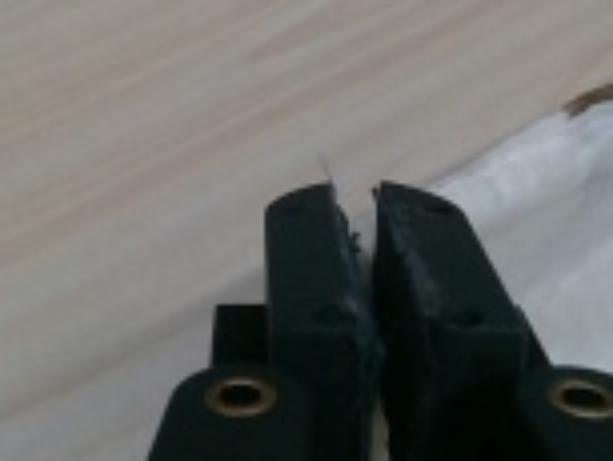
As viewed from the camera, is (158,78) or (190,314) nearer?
(190,314)

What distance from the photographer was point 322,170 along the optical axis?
0.208 meters

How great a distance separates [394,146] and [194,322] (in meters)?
0.067

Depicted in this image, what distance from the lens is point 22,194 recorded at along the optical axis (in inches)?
7.78

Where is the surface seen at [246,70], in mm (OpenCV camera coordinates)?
(-16, -41, 223)

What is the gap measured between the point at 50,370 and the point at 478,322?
0.387ft

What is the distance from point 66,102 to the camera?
0.213m

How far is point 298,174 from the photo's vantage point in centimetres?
20.7

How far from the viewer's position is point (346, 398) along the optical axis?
81 millimetres

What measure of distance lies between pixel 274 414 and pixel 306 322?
0.012m

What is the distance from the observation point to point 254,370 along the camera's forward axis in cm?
7.7

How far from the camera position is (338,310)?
83 mm

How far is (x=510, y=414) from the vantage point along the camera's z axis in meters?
0.074

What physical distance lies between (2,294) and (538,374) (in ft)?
0.446

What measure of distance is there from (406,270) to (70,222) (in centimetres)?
12.3

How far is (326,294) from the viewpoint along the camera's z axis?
0.085 m

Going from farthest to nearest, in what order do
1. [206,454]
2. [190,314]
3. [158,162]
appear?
[158,162]
[190,314]
[206,454]

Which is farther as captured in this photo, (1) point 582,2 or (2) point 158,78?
(1) point 582,2

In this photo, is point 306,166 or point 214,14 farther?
point 214,14

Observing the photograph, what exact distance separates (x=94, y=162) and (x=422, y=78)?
0.086 metres

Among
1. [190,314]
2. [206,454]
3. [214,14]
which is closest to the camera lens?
[206,454]

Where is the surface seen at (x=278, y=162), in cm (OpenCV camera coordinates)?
(-0.7, -1.6, 20.8)

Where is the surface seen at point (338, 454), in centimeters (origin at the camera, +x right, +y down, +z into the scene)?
(0.3, 2.1, 8.1)
